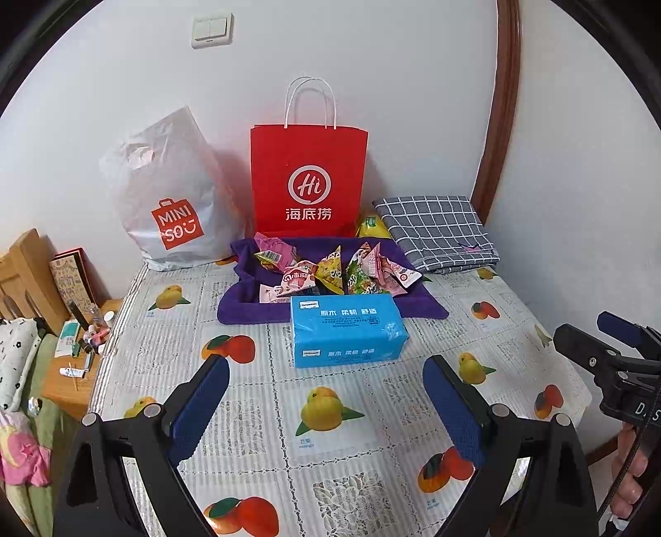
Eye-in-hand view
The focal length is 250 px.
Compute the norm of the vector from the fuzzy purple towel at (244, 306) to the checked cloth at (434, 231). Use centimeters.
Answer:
49.9 cm
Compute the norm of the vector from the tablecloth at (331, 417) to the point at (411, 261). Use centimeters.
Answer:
36.7 cm
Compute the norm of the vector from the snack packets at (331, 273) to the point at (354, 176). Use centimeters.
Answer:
21.1 cm
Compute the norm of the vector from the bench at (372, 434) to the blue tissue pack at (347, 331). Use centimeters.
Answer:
13.6 cm
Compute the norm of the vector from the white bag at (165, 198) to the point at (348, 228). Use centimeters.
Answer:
38.8 cm
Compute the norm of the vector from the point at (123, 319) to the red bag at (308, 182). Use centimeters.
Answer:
44.7 cm
